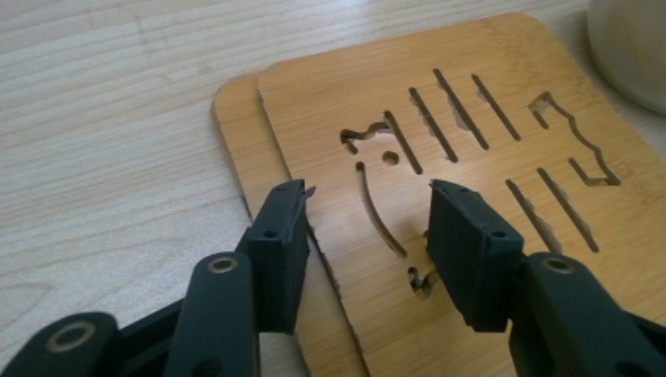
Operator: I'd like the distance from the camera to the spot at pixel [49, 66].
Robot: 0.138 metres
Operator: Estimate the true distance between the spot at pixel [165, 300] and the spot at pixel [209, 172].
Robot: 0.046 metres
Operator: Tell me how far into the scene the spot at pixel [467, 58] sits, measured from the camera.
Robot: 0.150 metres
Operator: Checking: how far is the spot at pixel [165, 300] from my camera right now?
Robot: 0.108 metres
